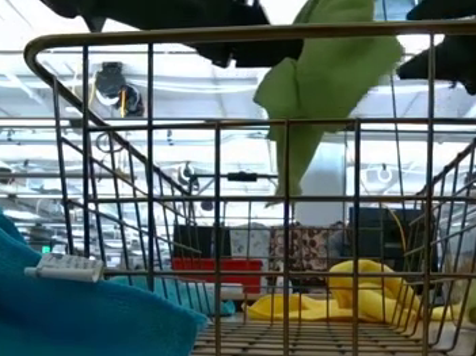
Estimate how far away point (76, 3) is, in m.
0.39
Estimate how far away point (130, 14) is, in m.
0.40
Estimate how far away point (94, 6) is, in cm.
38.9
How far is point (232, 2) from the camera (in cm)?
32.2
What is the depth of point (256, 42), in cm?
40.3
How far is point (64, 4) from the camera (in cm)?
41.6
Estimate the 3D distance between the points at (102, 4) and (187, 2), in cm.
7.9
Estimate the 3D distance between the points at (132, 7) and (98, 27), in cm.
4.2
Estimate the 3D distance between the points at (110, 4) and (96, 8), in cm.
1.3
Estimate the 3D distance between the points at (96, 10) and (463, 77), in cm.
34.2
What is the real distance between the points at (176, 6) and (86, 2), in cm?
8.0
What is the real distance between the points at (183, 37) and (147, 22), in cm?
3.4
